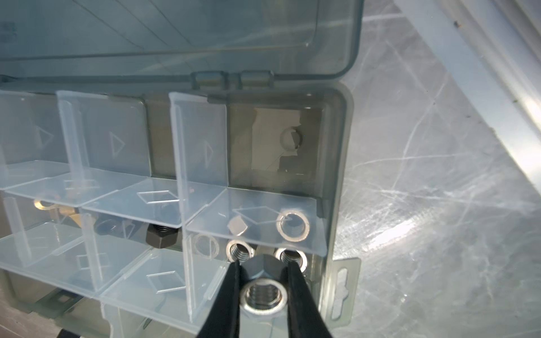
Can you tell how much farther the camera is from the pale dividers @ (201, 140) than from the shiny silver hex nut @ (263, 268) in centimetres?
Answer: 2.0 cm
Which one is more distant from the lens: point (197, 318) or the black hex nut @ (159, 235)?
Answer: the black hex nut @ (159, 235)
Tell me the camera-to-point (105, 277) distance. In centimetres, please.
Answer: 13.3 cm
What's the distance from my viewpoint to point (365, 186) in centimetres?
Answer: 12.7 cm
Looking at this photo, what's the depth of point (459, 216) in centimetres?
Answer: 11.7 cm
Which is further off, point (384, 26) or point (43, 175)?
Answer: point (43, 175)
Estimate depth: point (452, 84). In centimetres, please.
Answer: 10.4 cm
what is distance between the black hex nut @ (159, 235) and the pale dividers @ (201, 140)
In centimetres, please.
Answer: 9.2 cm
